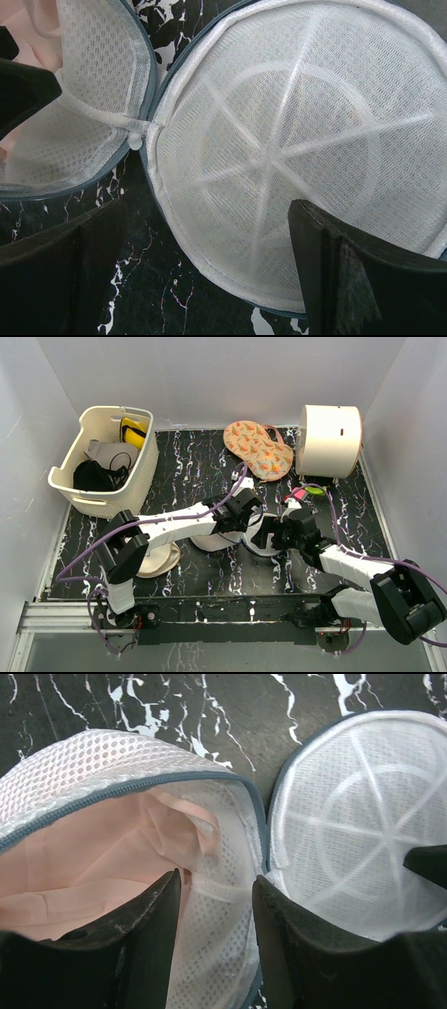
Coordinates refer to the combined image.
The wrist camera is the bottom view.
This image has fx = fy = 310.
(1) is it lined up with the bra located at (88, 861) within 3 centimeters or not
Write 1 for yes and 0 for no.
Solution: 0
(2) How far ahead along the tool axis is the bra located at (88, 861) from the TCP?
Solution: 21 millimeters
